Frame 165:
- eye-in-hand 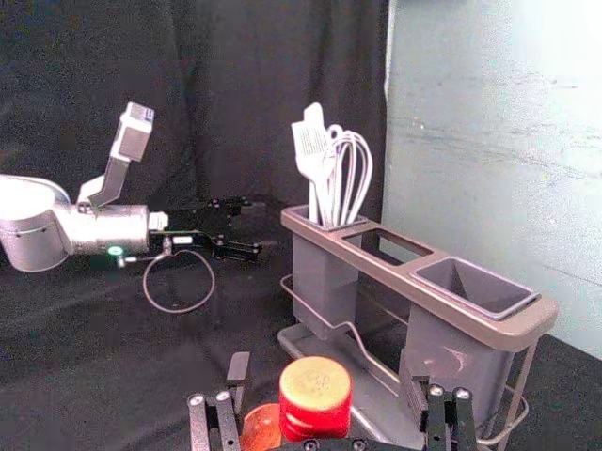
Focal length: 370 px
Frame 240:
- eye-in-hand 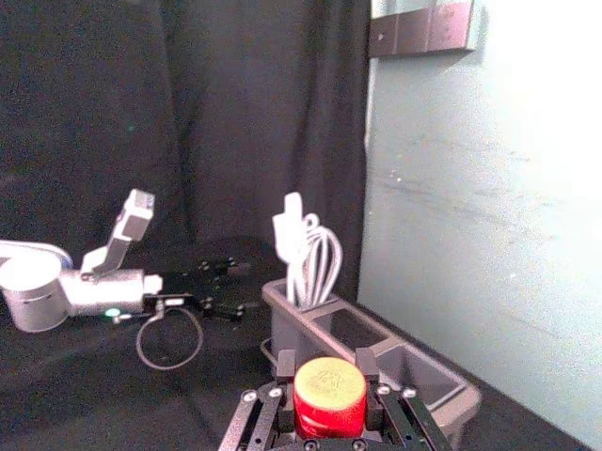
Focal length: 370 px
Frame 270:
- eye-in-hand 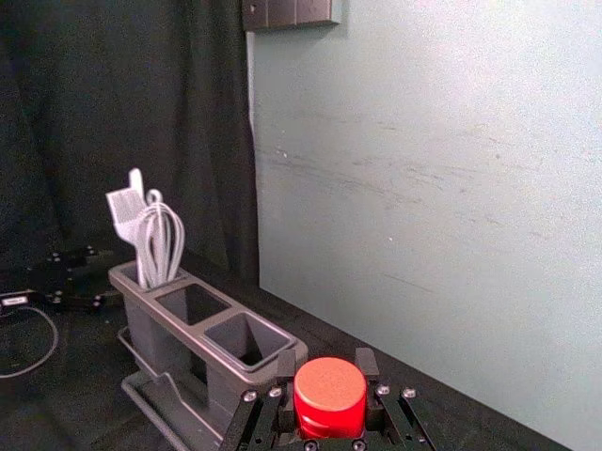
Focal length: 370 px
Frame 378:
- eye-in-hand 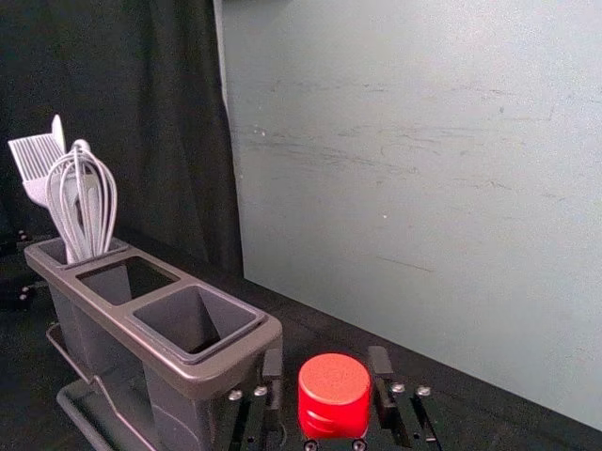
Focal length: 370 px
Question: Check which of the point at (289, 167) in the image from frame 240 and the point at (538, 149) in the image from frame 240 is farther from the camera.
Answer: The point at (289, 167) in the image from frame 240.

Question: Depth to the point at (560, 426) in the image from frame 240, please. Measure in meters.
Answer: Around 0.724m.

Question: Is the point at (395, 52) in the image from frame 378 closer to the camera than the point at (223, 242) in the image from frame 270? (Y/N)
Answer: Y.

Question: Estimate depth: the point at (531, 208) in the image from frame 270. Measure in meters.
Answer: Around 0.615m.

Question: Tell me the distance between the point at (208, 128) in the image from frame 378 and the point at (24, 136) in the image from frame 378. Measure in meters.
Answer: Around 0.368m.

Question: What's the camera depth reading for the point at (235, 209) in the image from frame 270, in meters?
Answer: Around 1.043m.

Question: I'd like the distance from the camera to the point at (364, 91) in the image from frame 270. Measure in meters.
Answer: Around 0.761m.

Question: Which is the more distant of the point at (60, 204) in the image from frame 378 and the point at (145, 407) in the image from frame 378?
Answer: The point at (145, 407) in the image from frame 378.

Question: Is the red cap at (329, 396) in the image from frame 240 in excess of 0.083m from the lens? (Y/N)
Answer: Y.

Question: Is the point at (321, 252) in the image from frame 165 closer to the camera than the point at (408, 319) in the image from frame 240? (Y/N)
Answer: Y.

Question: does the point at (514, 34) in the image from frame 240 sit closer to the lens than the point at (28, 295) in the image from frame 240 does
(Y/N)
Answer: N.

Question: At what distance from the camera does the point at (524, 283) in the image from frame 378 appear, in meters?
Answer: Around 0.598m.

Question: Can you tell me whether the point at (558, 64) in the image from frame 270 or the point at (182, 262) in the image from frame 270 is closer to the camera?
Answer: The point at (558, 64) in the image from frame 270.

